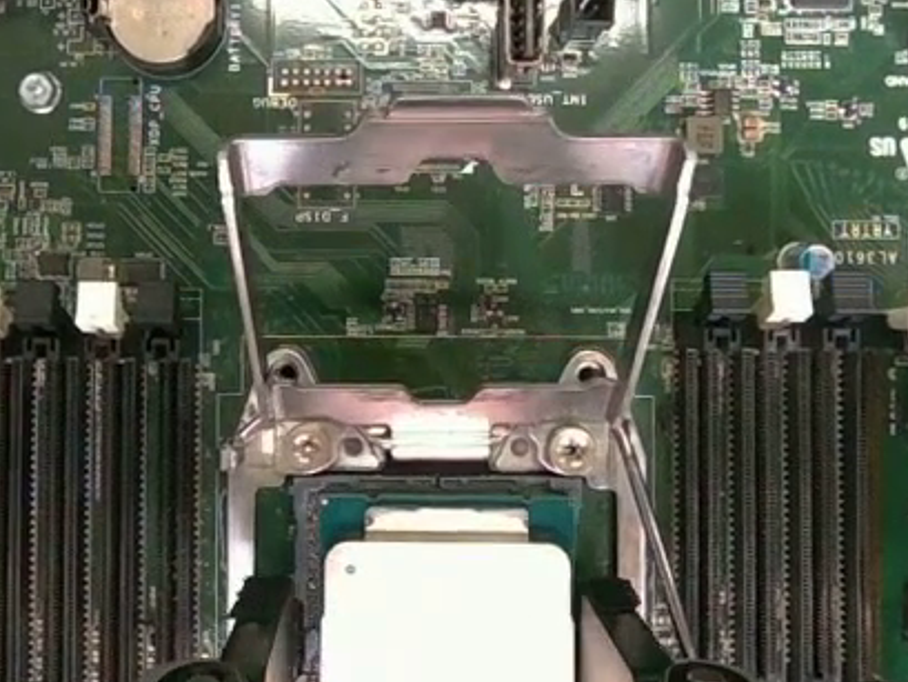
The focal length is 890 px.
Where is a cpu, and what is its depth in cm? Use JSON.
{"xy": [449, 658], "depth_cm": 15.1}
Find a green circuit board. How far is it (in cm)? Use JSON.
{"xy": [409, 14], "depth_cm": 16.5}
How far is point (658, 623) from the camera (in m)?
0.16
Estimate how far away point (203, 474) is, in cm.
16.0
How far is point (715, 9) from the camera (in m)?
0.16
